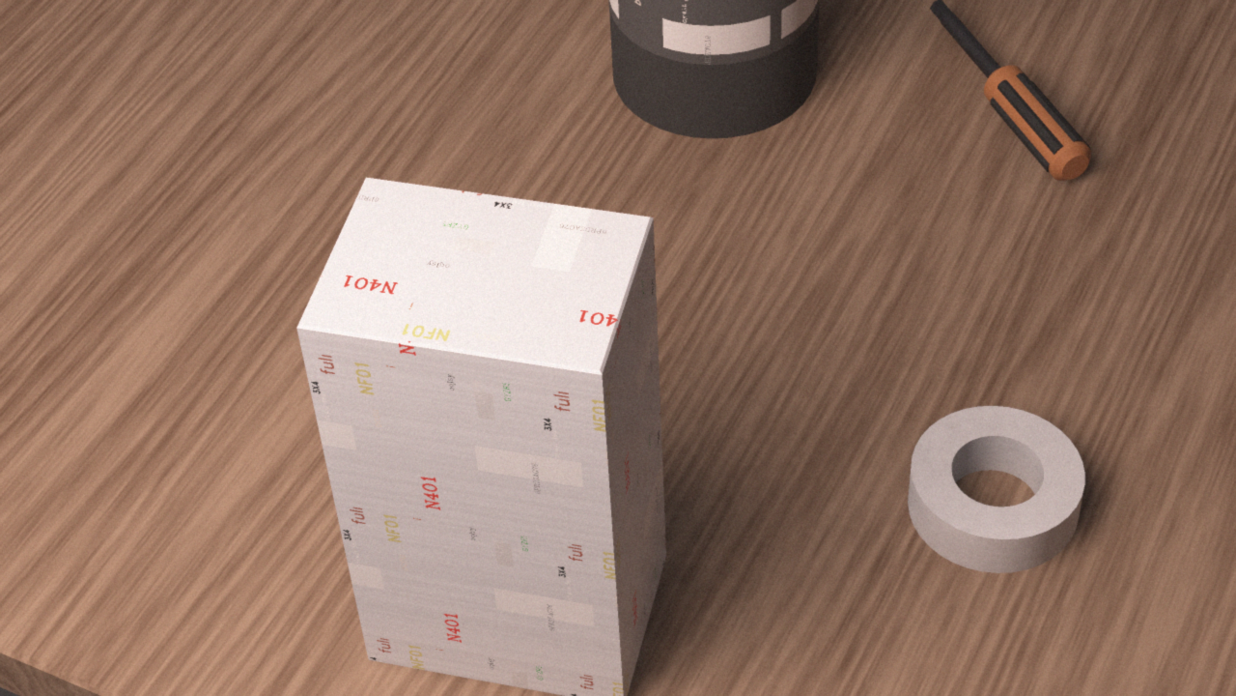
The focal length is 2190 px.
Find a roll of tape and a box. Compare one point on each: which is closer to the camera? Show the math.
Roll of tape: at (985, 525), depth ≈ 74.6 cm
Box: at (493, 433), depth ≈ 63.4 cm
Comparison: 63.4 < 74.6
Closer: box
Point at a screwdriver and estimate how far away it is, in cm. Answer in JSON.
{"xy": [1023, 105], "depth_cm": 89.1}
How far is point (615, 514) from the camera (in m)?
0.656
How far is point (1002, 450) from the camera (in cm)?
77.8
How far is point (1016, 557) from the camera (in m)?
0.750
